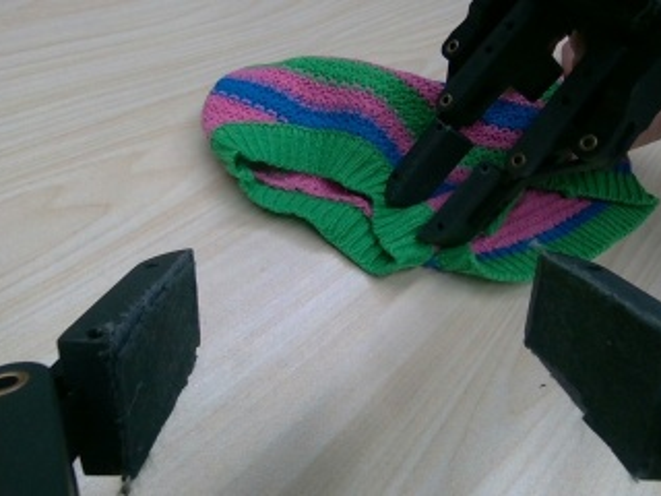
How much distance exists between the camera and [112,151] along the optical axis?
20.9 centimetres

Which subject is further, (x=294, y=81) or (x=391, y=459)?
(x=294, y=81)

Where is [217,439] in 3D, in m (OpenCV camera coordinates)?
(-0.035, 0.059, 0.137)

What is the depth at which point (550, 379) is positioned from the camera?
6.73 inches

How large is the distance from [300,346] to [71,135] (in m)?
0.152

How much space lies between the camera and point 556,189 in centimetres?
21.0

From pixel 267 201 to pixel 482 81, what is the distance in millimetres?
102

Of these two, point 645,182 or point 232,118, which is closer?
point 232,118

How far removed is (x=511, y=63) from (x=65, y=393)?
18.8 cm

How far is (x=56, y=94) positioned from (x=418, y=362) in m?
0.221

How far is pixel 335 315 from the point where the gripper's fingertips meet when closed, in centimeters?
6.2

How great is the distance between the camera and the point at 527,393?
0.165 meters

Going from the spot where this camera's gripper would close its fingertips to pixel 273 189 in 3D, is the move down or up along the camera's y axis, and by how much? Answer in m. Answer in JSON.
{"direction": "up", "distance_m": 0.034}

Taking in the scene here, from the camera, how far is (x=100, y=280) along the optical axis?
6.48 inches

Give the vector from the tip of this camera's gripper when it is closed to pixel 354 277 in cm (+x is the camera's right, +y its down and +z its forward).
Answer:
(0.2, 0.5, 7.2)

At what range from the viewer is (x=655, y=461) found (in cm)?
6.5

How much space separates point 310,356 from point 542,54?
0.506ft

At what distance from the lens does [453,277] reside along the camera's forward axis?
0.195 meters

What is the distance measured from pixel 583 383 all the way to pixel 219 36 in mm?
296

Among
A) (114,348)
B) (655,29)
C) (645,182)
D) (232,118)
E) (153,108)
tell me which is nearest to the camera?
(114,348)

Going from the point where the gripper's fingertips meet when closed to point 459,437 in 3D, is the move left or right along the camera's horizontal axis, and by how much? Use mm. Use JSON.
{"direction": "right", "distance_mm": 35}

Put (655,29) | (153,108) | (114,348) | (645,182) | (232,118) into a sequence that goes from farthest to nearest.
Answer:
(645,182) > (153,108) > (232,118) > (655,29) > (114,348)

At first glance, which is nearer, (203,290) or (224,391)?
(224,391)

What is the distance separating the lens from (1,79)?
0.229 m

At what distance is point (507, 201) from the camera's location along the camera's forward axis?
0.176 metres

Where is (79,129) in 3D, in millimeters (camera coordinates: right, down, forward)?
(-122, -58, 215)

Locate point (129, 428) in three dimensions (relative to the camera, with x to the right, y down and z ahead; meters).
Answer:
(-0.032, 0.028, 0.070)
